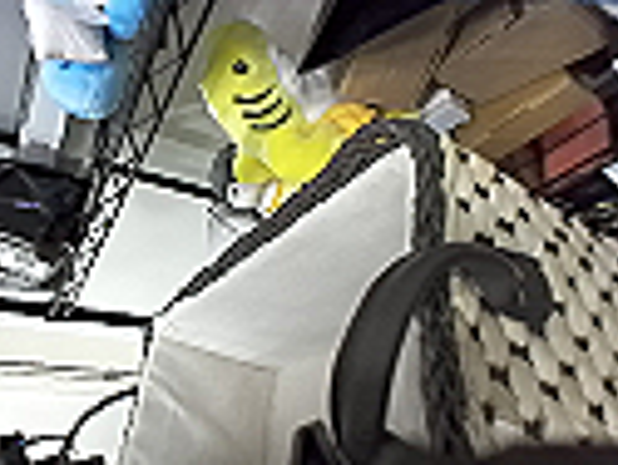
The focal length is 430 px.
camera depth of pixel (71, 230) (millimeters): 511
distance between pixel (575, 195) and pixel (71, 230) (millimeters): 642
foreground pick, pixel (575, 195) vs pixel (234, 225): pixel (575, 195)
